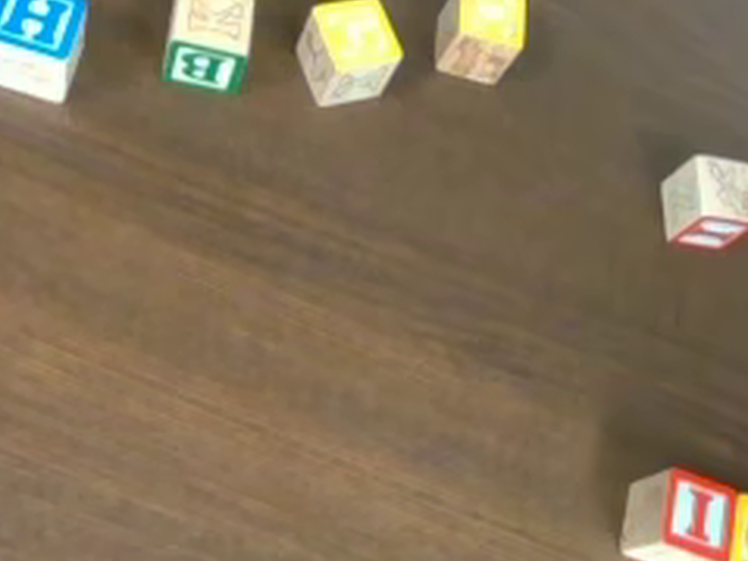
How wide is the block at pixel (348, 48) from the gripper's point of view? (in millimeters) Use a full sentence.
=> The real width of the block at pixel (348, 48) is roughly 42 mm.
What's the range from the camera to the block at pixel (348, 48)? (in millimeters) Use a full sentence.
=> The camera sees the block at pixel (348, 48) at a depth of 410 mm.
